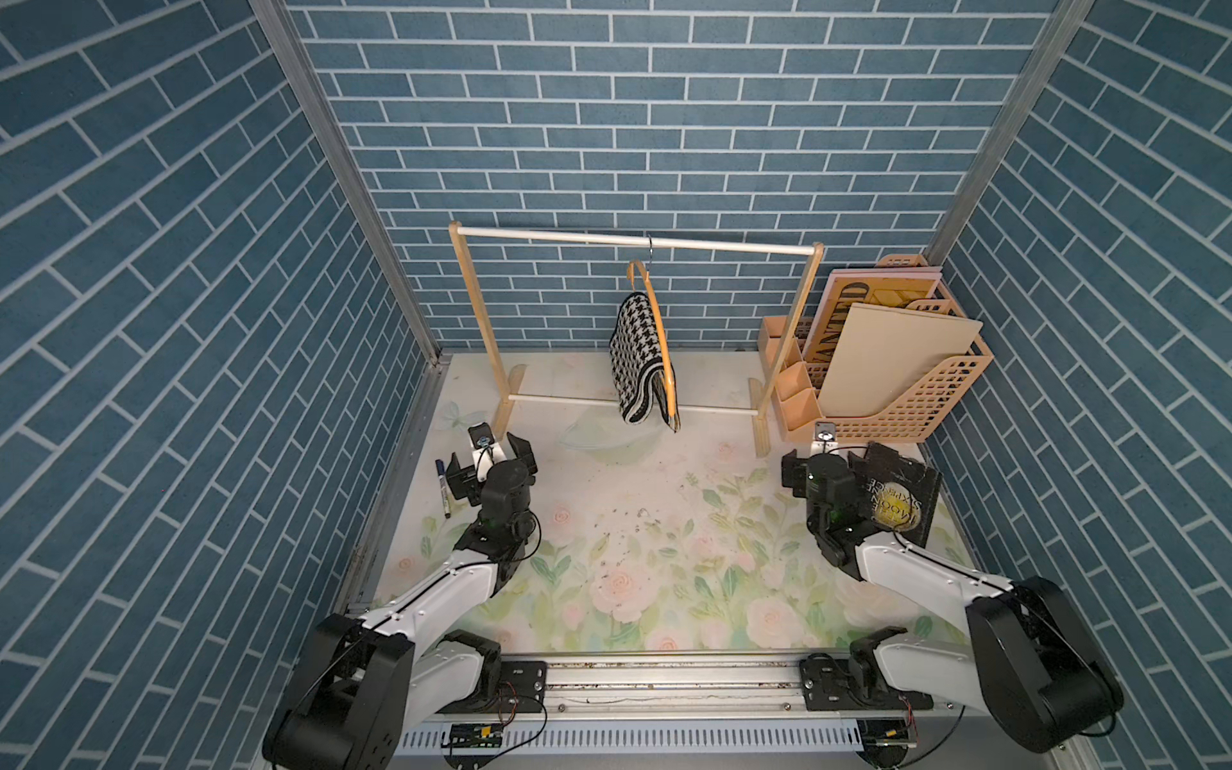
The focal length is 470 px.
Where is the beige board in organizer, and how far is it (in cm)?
(885, 346), 92.8 cm
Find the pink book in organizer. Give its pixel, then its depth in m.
(844, 288), 0.973 m
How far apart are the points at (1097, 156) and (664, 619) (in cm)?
97.5
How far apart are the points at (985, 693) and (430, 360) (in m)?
1.266
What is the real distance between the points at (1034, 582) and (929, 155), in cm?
78.0
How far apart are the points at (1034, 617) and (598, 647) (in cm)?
60.1
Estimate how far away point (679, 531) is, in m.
0.924
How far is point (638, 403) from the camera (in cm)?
89.2
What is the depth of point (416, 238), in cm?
101.4
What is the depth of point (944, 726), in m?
0.707
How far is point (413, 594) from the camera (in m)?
0.510
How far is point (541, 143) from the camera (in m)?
0.869
